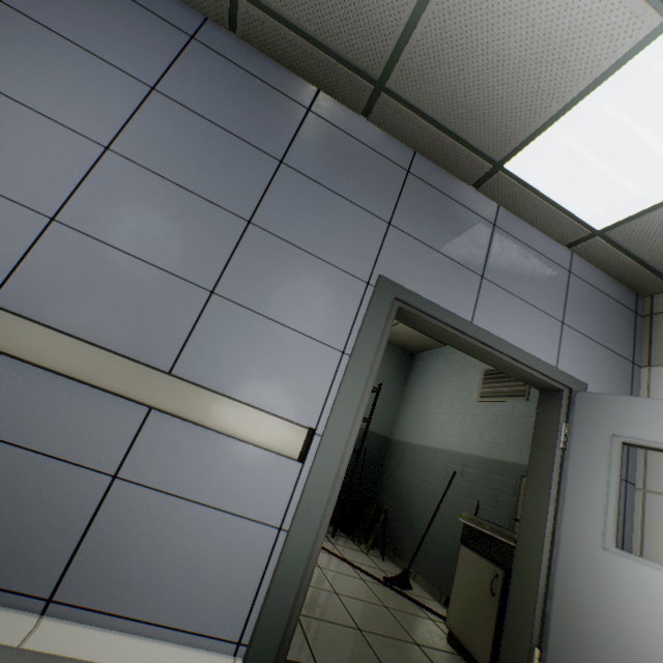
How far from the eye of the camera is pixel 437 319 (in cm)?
222

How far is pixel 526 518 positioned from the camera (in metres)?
2.32

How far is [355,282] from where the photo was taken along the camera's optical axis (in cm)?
211

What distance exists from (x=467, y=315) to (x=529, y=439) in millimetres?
1993

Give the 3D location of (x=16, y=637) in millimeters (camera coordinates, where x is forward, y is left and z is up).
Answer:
(1279, 1217, -1181)

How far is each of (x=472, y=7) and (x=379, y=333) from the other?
1.73 m

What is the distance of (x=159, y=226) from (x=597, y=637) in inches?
128

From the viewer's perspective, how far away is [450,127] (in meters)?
2.25

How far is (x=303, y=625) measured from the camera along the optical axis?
7.11 ft

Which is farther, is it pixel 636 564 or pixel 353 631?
pixel 353 631

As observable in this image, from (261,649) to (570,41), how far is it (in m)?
3.28

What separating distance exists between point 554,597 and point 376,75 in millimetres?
3377

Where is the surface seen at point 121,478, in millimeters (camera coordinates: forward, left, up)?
(1506, 953, -666)

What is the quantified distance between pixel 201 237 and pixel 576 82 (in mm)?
2210

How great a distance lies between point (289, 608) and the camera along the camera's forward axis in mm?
1589

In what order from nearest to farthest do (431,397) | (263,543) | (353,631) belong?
(263,543) → (353,631) → (431,397)

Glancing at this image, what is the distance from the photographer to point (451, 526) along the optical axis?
390cm

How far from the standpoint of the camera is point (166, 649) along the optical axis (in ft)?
4.65

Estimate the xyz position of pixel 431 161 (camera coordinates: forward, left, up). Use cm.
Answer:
(253, -76, 130)

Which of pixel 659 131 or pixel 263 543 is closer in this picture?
pixel 263 543

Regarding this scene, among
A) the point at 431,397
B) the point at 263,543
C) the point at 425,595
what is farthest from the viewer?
the point at 431,397

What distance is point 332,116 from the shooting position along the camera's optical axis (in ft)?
7.60

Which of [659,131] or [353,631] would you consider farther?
[353,631]
